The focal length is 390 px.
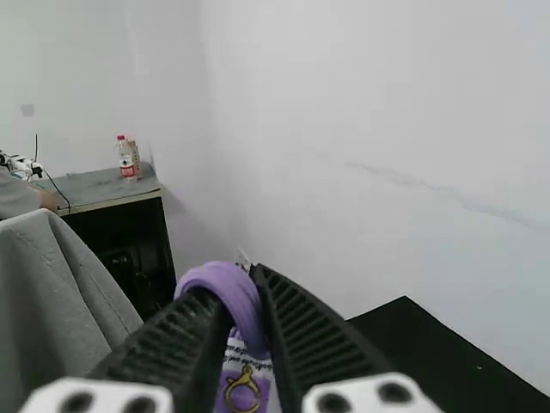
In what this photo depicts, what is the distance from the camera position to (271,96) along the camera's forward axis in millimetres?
1151

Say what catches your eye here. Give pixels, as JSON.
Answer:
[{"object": "small gold clasp", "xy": [233, 387]}]

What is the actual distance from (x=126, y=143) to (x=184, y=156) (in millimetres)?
260

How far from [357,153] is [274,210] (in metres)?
0.535

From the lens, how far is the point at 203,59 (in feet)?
5.462

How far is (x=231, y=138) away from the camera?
157.8cm

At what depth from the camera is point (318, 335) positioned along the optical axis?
0.094 metres

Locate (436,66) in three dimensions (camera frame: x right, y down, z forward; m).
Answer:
(0.250, -0.204, 0.586)

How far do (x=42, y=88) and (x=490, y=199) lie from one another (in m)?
1.806

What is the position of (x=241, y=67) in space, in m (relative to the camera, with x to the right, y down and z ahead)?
(-0.093, -0.461, 1.326)

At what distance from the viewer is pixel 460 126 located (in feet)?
1.858

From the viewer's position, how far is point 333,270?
1010mm

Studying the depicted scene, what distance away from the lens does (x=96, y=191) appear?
1.647 m

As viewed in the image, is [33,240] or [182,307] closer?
[182,307]

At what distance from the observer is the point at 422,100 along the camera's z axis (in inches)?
24.55

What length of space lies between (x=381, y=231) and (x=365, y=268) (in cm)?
11.7

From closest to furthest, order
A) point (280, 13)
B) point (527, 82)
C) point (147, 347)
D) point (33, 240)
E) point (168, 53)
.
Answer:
point (147, 347) < point (527, 82) < point (33, 240) < point (280, 13) < point (168, 53)

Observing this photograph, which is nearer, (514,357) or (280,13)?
(514,357)
